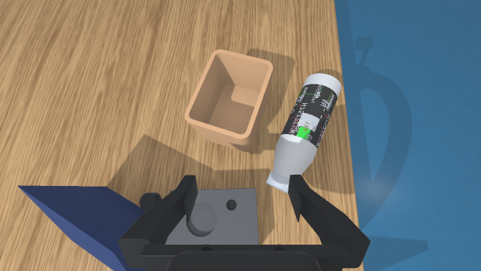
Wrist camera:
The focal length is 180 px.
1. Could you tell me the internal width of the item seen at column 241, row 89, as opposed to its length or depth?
2.3 in.
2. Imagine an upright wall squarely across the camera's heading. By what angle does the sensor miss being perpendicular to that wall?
17 deg.
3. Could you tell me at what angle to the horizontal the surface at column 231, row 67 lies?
90 deg.
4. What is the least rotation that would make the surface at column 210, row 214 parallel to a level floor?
0 deg.
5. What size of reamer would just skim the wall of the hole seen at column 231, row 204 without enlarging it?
0.4 in.
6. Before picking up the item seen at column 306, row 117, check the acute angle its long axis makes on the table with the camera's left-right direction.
64 deg.
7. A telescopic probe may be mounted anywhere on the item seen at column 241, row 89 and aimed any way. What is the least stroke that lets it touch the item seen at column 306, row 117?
1.1 in.
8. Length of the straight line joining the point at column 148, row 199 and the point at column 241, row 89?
7.0 in.
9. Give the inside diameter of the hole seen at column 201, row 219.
1.2 in.
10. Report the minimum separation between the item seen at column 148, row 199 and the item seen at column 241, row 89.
3.4 in.
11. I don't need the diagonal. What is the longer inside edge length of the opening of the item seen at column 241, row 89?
3.1 in.
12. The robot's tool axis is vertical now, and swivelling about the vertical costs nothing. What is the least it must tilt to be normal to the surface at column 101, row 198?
90 deg.
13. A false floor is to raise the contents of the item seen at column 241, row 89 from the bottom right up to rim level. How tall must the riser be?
2.4 in.
